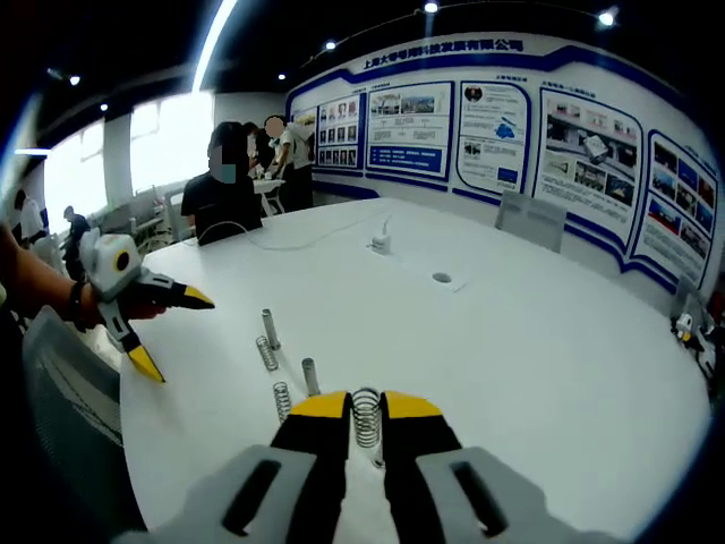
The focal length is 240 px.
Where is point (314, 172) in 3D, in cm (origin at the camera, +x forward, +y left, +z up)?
(380.4, 91.5, 186.3)

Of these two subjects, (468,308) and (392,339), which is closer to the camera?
(392,339)

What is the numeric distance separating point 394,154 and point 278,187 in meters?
1.356

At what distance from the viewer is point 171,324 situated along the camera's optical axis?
29.5cm

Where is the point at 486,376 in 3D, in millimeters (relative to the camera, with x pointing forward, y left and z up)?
(255, -151, -123)

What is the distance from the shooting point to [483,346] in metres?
0.302

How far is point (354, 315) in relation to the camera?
1.179 feet

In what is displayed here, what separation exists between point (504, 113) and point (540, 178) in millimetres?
640

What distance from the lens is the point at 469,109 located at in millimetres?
1627

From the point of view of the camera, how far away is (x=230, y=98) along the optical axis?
304.7 centimetres

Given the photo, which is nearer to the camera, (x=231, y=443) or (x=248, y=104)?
(x=231, y=443)

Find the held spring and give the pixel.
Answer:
(365, 418)

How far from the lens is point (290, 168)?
7.665ft

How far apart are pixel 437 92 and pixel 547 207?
1652 mm

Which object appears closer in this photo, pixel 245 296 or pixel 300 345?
pixel 300 345

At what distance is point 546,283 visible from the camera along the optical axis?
0.478 metres

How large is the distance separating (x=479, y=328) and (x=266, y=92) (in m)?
5.530

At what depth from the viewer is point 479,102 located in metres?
1.525
